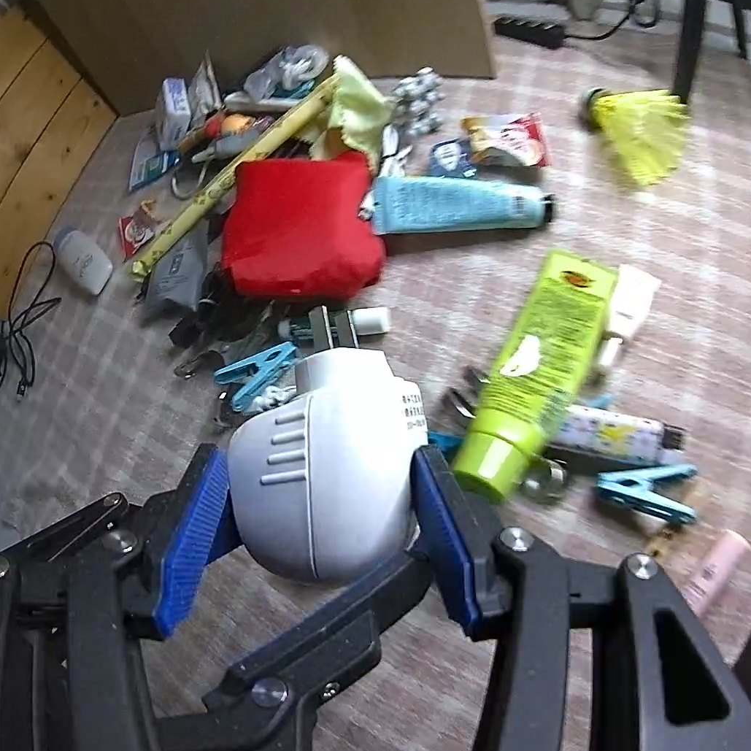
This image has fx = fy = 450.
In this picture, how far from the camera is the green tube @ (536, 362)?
The camera is 19.3 centimetres from the green tube @ (536, 362).
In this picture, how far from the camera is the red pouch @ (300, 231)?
The camera is 27.0 centimetres from the red pouch @ (300, 231).
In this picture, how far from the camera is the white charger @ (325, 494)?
The camera is 10.5 centimetres from the white charger @ (325, 494).
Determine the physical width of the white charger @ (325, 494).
Somewhere near 4.9 centimetres.
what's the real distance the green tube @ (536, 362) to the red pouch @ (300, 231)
I'd say 15.6 centimetres.
